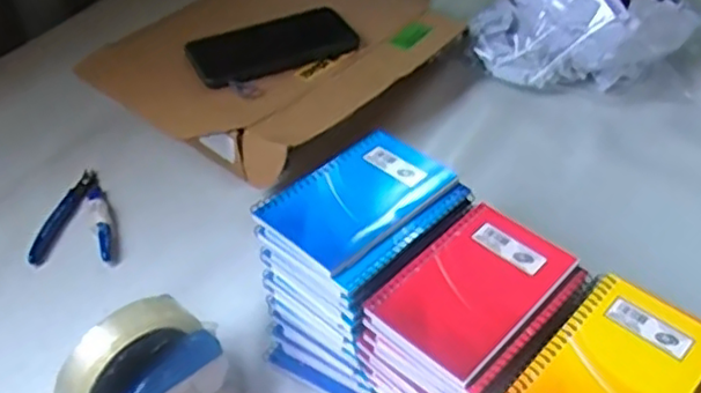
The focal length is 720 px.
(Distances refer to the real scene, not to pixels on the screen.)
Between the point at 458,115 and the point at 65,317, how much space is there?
0.441 metres

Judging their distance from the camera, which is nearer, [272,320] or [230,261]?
[272,320]

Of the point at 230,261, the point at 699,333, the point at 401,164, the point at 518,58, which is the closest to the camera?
the point at 699,333

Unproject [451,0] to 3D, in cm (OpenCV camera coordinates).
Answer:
(14.4, -27.9, 102.2)

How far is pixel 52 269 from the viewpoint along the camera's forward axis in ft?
2.044

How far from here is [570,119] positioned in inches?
30.00

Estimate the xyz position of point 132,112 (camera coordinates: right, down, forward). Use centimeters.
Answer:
(-22.1, -8.5, 72.8)

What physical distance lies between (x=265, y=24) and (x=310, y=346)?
1.241 feet

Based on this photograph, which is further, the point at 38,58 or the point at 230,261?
the point at 38,58

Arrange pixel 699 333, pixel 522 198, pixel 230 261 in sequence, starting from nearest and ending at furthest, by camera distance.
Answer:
pixel 699 333, pixel 230 261, pixel 522 198

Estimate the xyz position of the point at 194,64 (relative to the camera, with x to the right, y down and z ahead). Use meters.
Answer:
(-0.158, -0.134, 0.727)

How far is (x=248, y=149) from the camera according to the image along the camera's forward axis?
2.208 ft

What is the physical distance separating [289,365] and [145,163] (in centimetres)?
27.9

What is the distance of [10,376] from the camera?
21.49 inches

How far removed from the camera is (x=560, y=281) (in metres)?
0.479

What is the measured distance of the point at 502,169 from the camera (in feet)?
2.347

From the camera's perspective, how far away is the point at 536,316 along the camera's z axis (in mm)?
459

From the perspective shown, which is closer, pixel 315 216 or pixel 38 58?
pixel 315 216

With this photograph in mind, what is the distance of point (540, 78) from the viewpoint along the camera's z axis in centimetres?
78.0

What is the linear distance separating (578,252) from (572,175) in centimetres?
8.2

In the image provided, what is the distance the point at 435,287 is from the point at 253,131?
0.879ft

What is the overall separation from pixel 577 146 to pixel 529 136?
1.96 inches

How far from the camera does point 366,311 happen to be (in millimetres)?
461
